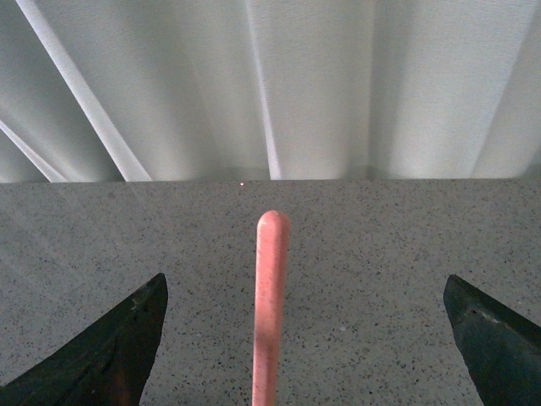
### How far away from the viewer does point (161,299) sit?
About 9.4 centimeters from the camera.

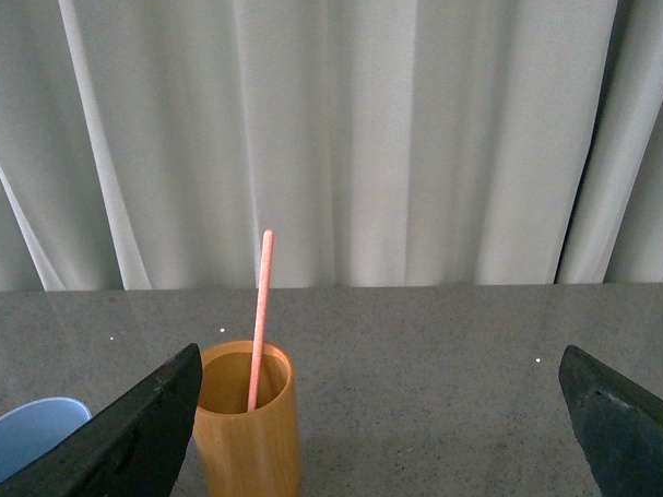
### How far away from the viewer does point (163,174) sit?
About 57.7 centimeters from the camera.

